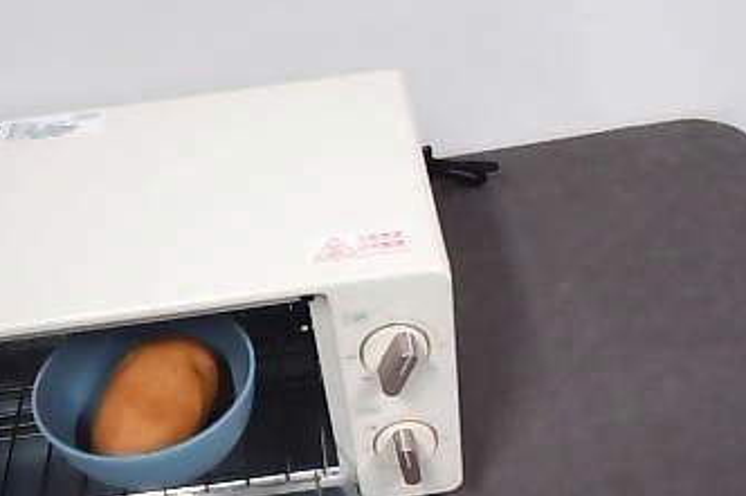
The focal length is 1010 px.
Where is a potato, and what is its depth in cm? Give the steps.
Pixel: (156, 393)
Endpoints: (102, 396), (221, 396)
Apparent span = 221 - 102 = 119 px
Real span ~ 6.6 cm
Depth = focal length * real span / apparent span = 1010 * 6.6 / 119 = 56.0 cm
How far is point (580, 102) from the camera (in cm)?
92.0
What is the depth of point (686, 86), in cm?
92.3
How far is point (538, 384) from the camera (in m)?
0.72
